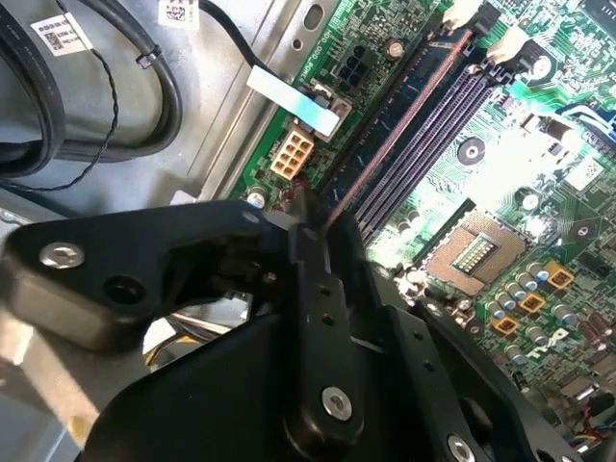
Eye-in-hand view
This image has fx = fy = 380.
- Which of the spot at pixel (414,107) and the spot at pixel (345,378) is at the front, depth-wise?
- the spot at pixel (345,378)
- Find the distance between the spot at pixel (345,378) and the spot at pixel (525,432). No need to be exact. Spell it out.
- four centimetres
- Compute the norm of the vector from the spot at pixel (247,281) to the spot at pixel (288,45). No need to be exact. Spell it out.
- ten centimetres
- The spot at pixel (288,45) is it farther from camera than the spot at pixel (525,432)? (yes/no)
- yes
- What distance is the spot at pixel (372,219) from the camera at? No need to be exact. Spell it out.
- seventeen centimetres
- farther from camera: the spot at pixel (247,281) or the spot at pixel (313,360)?
- the spot at pixel (247,281)
